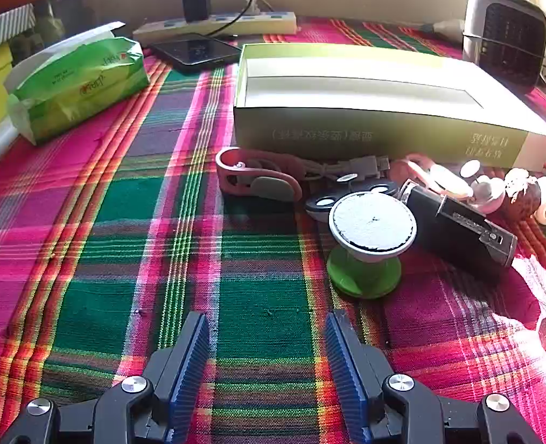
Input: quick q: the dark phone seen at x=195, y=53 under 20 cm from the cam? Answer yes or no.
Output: No.
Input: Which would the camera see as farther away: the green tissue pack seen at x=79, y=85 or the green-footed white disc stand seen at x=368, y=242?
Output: green tissue pack
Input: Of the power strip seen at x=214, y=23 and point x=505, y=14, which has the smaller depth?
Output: point x=505, y=14
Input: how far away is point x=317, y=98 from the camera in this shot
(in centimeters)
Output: 26.5
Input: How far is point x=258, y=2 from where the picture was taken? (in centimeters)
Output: 48.1
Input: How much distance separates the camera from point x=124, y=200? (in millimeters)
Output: 182
